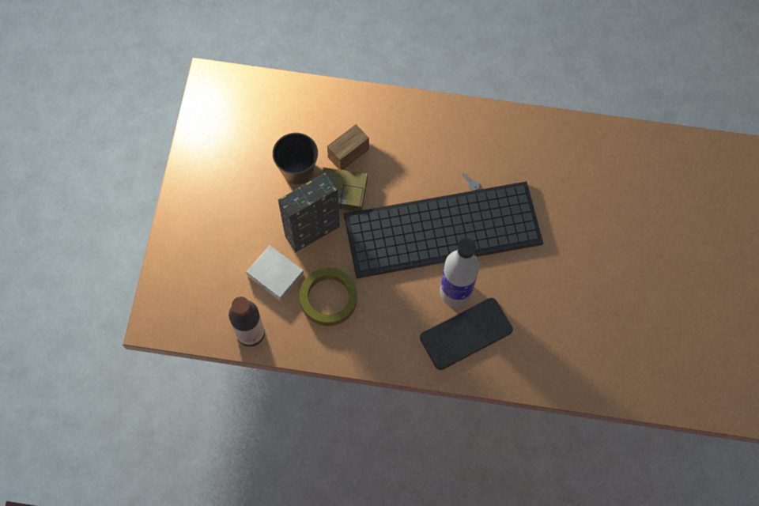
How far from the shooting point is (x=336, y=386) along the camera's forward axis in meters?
2.687

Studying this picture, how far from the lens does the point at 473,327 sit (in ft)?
6.339

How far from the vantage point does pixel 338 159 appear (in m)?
2.005

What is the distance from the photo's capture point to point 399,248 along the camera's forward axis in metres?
1.976

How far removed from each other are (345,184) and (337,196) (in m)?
0.141

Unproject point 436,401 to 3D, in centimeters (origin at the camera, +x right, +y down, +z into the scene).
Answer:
(14.3, 37.5, 267.7)

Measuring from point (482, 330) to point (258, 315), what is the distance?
0.413m

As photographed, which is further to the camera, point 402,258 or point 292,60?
point 292,60

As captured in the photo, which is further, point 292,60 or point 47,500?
point 292,60

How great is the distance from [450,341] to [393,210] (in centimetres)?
27.4

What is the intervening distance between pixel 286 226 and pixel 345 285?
156 mm

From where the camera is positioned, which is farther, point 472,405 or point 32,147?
point 32,147

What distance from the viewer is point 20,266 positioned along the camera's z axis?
279.1cm

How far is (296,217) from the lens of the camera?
1.848 meters

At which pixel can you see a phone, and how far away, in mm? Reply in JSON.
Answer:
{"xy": [466, 334], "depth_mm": 1928}

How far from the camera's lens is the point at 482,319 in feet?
6.359

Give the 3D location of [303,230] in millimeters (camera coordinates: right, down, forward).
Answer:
(-138, -41, 1915)

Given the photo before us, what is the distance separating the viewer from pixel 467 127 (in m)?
2.086
